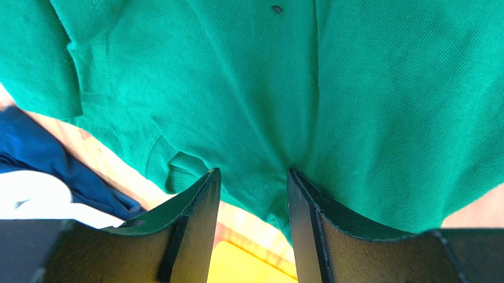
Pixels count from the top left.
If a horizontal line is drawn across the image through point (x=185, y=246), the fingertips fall above it.
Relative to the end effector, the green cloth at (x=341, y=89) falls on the right.
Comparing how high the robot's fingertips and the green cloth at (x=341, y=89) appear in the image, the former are lower.
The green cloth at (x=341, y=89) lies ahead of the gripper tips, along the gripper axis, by 5 millimetres.
